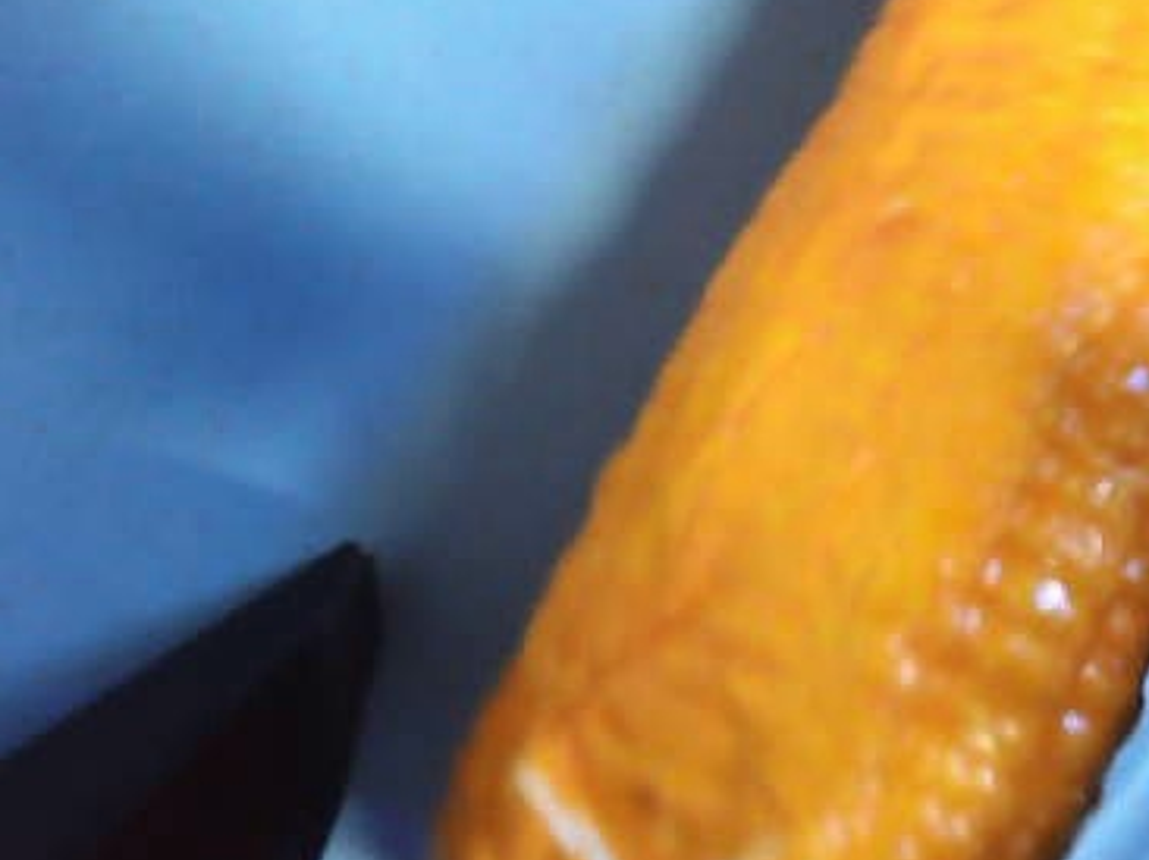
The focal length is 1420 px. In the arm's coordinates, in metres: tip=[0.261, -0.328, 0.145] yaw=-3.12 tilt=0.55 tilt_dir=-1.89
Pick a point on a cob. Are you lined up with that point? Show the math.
Cob: pixel (776, 563)
Going straight down, the gripper lands at: (785, 576)
Error right in the picture ≈ -0.005 m
Error up in the picture ≈ 0.003 m
Picture right, in the arm's axes = (cos(yaw), sin(yaw)) = (cos(-3.12), sin(-3.12)) = (-1.000, -0.022)
Picture up, in the arm's axes = (-sin(yaw), cos(yaw)) = (0.022, -1.000)
Move = error right × picture right + error up × picture up = -0.005 × (-1.000, -0.022) + 0.003 × (0.022, -1.000) = (0.005, -0.003) m
Goal = tip + move = (0.261, -0.328) + (0.005, -0.003) = (0.266, -0.331) m
Distance to move = √(0.005² + (-0.003)²) = 0.006 m
Lined up (within 0.02 m)? 0.006 < 0.02, so yes
